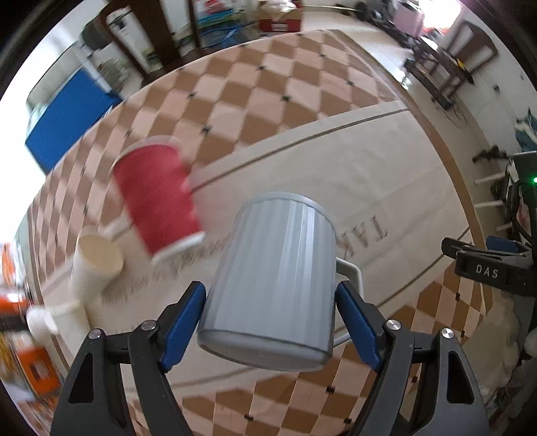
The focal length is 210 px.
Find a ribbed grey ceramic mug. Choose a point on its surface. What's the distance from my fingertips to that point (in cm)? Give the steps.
Where the fingertips would meet: at (269, 281), depth: about 13.1 cm
Ribbed grey ceramic mug: at (269, 312), depth: about 8.4 cm
Ahead = object depth - fingertip depth = 8.4 - 13.1 = -4.7 cm
Right of the fingertips: about 0.0 cm
Down from the fingertips: about 0.2 cm
Distance = sqrt(ahead^2 + right^2 + down^2) = sqrt((-4.7)^2 + 0.0^2 + 0.2^2) = 4.7 cm
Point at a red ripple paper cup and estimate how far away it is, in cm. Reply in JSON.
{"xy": [150, 173], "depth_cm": 16.9}
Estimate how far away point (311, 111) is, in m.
0.255
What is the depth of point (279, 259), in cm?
10.1
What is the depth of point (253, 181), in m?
0.242
